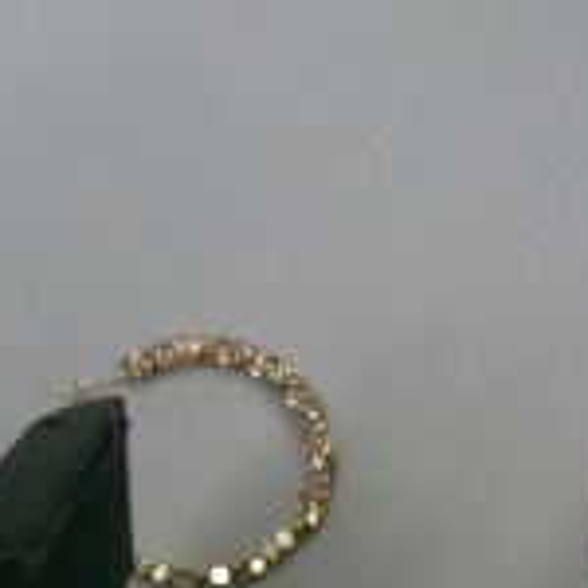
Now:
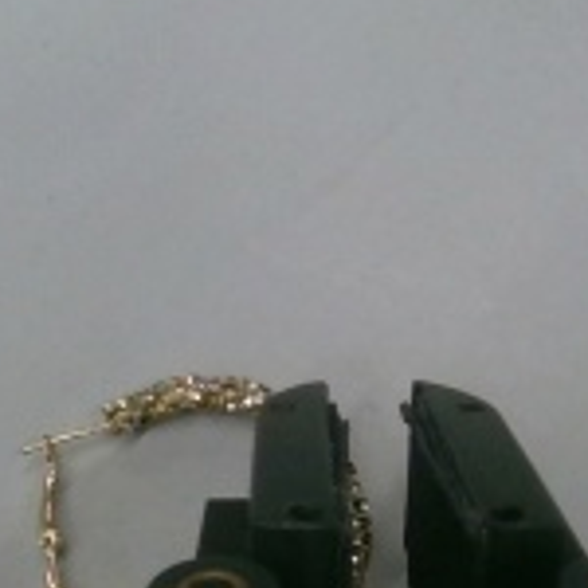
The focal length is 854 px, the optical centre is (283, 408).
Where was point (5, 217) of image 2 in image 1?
[42, 208]
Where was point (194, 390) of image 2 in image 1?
[194, 346]
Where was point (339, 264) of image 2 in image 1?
[316, 249]
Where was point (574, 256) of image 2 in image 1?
[512, 245]
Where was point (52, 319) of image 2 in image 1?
[80, 290]
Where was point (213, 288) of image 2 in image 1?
[212, 266]
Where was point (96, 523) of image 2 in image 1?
hidden
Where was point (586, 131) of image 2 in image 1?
[526, 143]
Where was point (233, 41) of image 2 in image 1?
[232, 66]
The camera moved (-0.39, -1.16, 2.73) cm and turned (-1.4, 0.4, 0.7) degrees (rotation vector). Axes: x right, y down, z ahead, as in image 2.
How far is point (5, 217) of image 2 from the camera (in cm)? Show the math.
Match in image 1: (42, 208)
Lens distortion: small
Without the rotation = (42, 208) rotated by (1.4, -0.4, -0.7) degrees = (32, 188)
Parallax in y = 188 - 217 = -29 px
Pixels from centre = 188 - 408 = -220 px
Depth = (focal length * move down - pixels from centre * move ahead) / parallax = (854 * (-1.16) - (-220) * 2.73) / (-29) = (-990.64 - (-600.6)) / (-29) = -390.04 / (-29) = 13.4 cm
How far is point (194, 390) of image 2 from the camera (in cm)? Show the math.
Match in image 1: (194, 346)
Lens distortion: small
Without the rotation = (194, 346) rotated by (1.4, -0.4, -0.7) degrees = (187, 326)
Parallax in y = 326 - 390 = -64 px
Pixels from centre = 326 - 408 = -82 px
Depth = (focal length * move down - pixels from centre * move ahead) / parallax = (854 * (-1.16) - (-82) * 2.73) / (-64) = (-990.64 - (-223.86)) / (-64) = -766.78 / (-64) = 12.0 cm
